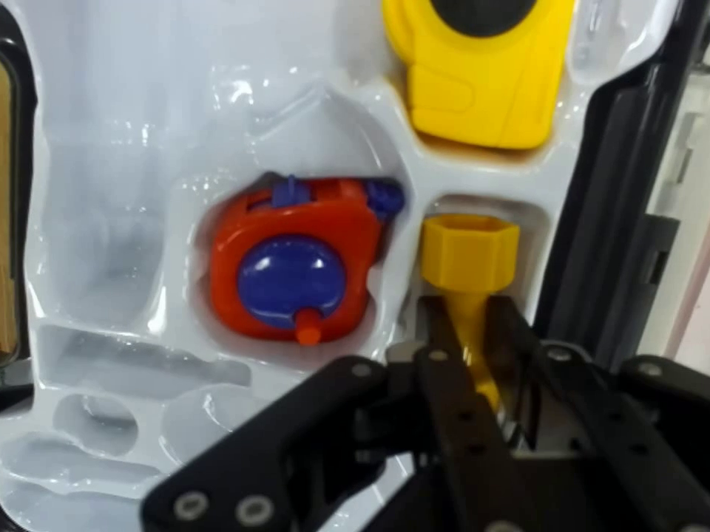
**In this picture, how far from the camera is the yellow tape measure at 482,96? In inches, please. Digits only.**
5.4

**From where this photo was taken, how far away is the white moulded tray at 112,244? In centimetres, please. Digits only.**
17.9

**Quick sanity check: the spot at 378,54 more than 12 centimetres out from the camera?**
yes

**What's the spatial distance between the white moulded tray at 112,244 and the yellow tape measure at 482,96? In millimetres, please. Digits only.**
124

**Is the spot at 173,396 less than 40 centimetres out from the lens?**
yes

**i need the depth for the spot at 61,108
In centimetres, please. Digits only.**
16.2

